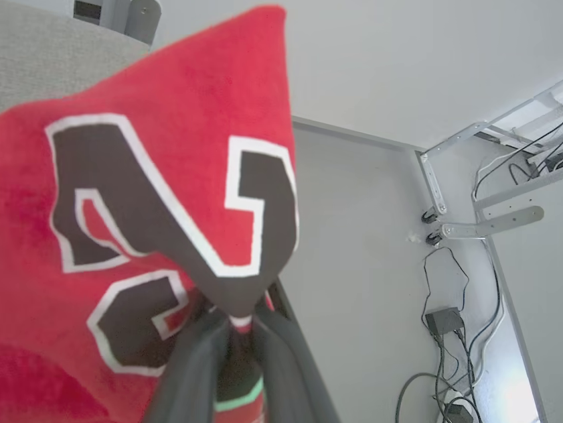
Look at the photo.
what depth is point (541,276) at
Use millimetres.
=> Point (541,276) sits about 714 millimetres away.
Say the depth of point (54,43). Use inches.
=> About 10.3 inches.
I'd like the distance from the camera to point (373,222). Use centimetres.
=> It's roughly 77.6 centimetres from the lens.
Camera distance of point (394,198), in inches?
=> The camera is 34.0 inches from point (394,198).
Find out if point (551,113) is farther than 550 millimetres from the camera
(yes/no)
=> Yes.
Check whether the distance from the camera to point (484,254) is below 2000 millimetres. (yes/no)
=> Yes.
